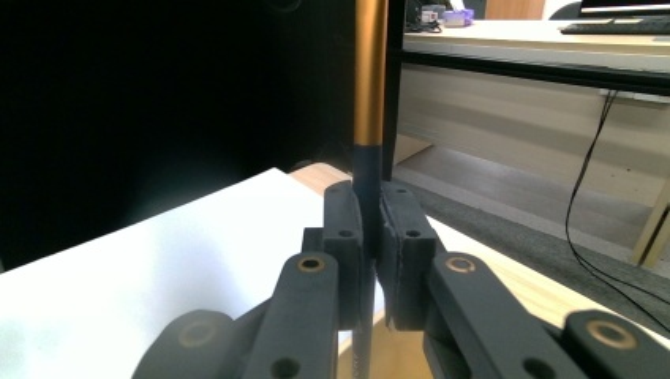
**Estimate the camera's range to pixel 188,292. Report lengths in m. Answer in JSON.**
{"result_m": 0.386}

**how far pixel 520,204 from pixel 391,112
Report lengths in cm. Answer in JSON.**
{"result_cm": 76.2}

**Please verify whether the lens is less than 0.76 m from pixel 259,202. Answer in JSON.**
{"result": true}

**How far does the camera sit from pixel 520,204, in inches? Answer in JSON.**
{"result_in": 60.7}

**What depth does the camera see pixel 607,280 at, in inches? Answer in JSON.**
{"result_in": 45.0}

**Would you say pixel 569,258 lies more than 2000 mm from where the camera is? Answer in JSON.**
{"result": false}

